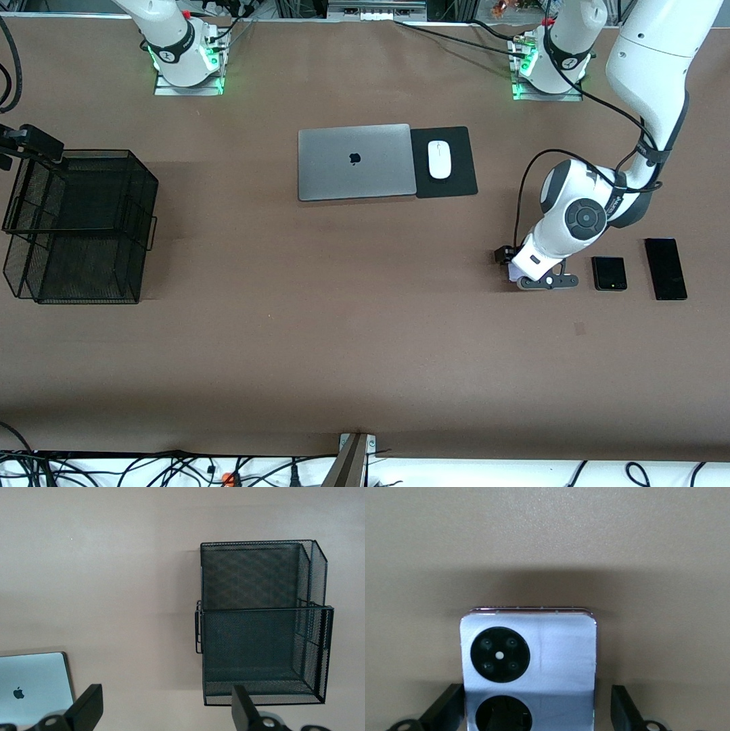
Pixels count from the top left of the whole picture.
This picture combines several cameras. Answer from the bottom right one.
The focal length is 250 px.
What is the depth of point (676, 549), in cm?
13.6
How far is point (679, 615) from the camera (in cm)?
14.3
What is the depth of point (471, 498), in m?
0.133
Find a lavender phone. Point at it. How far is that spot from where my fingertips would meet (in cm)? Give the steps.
Where the fingertips would meet: pixel (538, 690), depth ≈ 16.4 cm
Lavender phone: pixel (527, 677), depth ≈ 13.5 cm
Forward = object depth - fingertip depth = 13.5 - 16.4 = -2.9 cm
Right of the fingertips ≈ -0.4 cm
Down from the fingertips ≈ -1.8 cm
Distance = √(forward² + right² + down²) = √((-2.9)² + (-0.4)² + (-1.8)²) = 3.4 cm
